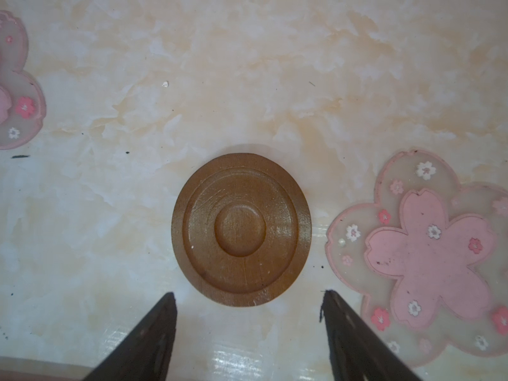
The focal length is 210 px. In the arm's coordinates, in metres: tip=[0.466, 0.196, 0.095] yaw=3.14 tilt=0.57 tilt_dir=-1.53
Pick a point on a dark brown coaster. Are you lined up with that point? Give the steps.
Dark brown coaster: pixel (239, 228)
Where the gripper would land: (250, 267)
Offset right in the image ≈ -0.008 m
Offset up in the image ≈ 0.027 m
Image right, in the arm's axes = (cos(yaw), sin(yaw)) = (cos(3.14), sin(3.14)) = (-1.000, 0.002)
Image up, in the arm's axes = (-sin(yaw), cos(yaw)) = (-0.002, -1.000)
Move = offset right * image right + offset up * image up = -0.008 * (-1.000, 0.002) + 0.027 * (-0.002, -1.000) = (0.008, -0.027) m
New position = tip + move = (0.466, 0.196) + (0.008, -0.027) = (0.474, 0.169) m
Length of the move = sqrt(0.008^2 + (-0.027)^2) = 0.028 m
Lined up (within 0.02 m)? 0.028 >= 0.02, so no
